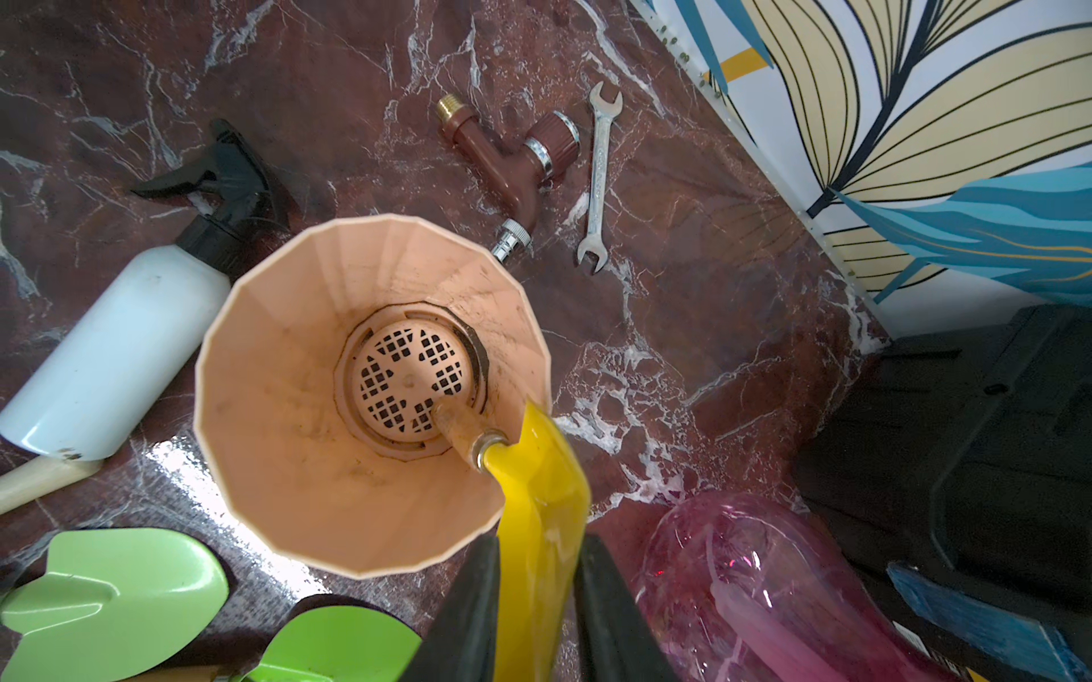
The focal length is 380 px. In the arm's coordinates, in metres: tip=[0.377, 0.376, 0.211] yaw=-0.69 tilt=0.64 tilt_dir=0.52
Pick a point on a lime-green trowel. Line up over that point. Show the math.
Lime-green trowel: pixel (131, 590)
Spot straight below the gripper: (539, 553)
Error right in the image ≈ -0.198 m
Error up in the image ≈ -0.078 m
Image right, in the arm's axes = (cos(yaw), sin(yaw)) = (cos(-0.69), sin(-0.69)) = (0.771, -0.637)
Image up, in the arm's axes = (-sin(yaw), cos(yaw)) = (0.637, 0.771)
Move = error right × image right + error up × image up = -0.198 × (0.771, -0.637) + (-0.078) × (0.637, 0.771) = (-0.202, 0.066) m
New position = tip + move = (0.377, 0.376) + (-0.202, 0.066) = (0.175, 0.442) m
Length of the move = √((-0.202)² + 0.066²) = 0.213 m
Lined up to begin with (within 0.02 m)? 0.213 ≥ 0.02, so no
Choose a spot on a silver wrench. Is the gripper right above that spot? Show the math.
Silver wrench: pixel (608, 109)
Spot straight below the gripper: (539, 553)
Error right in the image ≈ 0.103 m
Error up in the image ≈ 0.254 m
Image right, in the arm's axes = (cos(yaw), sin(yaw)) = (cos(-0.69), sin(-0.69)) = (0.771, -0.637)
Image up, in the arm's axes = (-sin(yaw), cos(yaw)) = (0.637, 0.771)
Move = error right × image right + error up × image up = 0.103 × (0.771, -0.637) + 0.254 × (0.637, 0.771) = (0.241, 0.130) m
New position = tip + move = (0.377, 0.376) + (0.241, 0.130) = (0.618, 0.506) m
Length of the move = √(0.241² + 0.130²) = 0.274 m
Lined up (within 0.02 m)? 0.274 ≥ 0.02, so no
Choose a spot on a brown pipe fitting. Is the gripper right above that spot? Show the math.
Brown pipe fitting: pixel (517, 171)
Spot straight below the gripper: (539, 553)
Error right in the image ≈ 0.025 m (measured parallel to the ground, though from here the point appears left of the landing spot)
Error up in the image ≈ 0.185 m
Image right, in the arm's axes = (cos(yaw), sin(yaw)) = (cos(-0.69), sin(-0.69)) = (0.771, -0.637)
Image up, in the arm's axes = (-sin(yaw), cos(yaw)) = (0.637, 0.771)
Move = error right × image right + error up × image up = 0.025 × (0.771, -0.637) + 0.185 × (0.637, 0.771) = (0.137, 0.127) m
New position = tip + move = (0.377, 0.376) + (0.137, 0.127) = (0.514, 0.503) m
Length of the move = √(0.137² + 0.127²) = 0.187 m
Lined up (within 0.02 m)? 0.187 ≥ 0.02, so no
